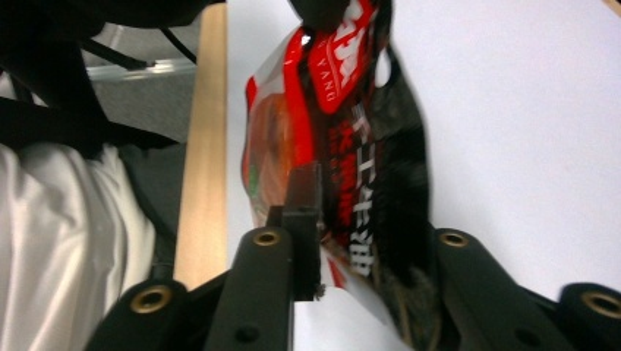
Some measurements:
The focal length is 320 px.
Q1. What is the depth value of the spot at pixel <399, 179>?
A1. about 3.4 inches

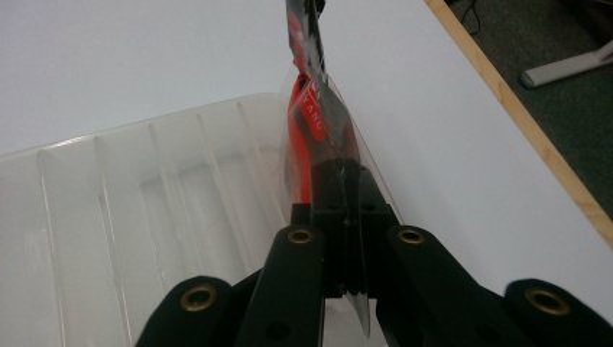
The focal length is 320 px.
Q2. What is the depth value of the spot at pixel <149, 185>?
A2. about 8.4 inches

